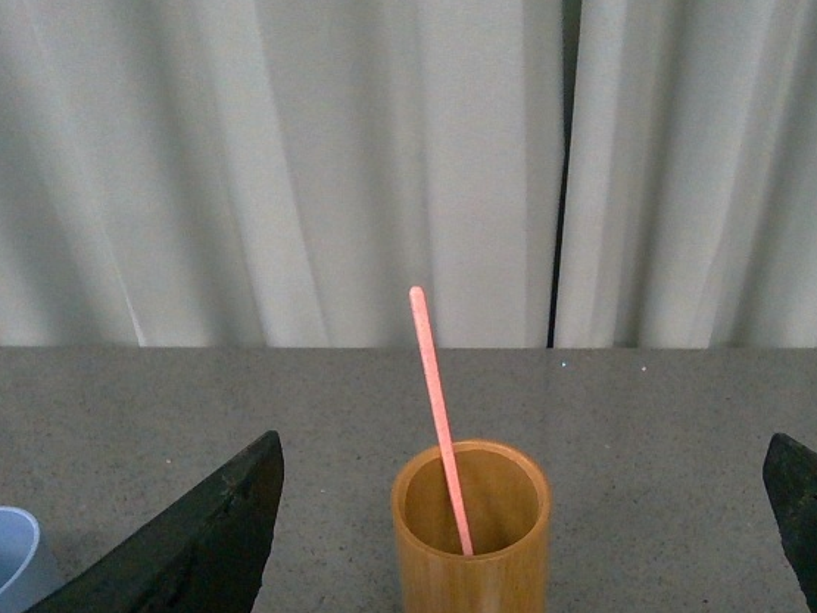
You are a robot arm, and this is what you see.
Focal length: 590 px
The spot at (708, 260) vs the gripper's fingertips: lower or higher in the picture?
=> higher
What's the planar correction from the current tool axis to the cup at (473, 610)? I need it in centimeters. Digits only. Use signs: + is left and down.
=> (+0.4, +18.5)
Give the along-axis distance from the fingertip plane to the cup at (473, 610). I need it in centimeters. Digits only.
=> 9.1
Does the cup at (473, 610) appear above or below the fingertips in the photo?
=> below
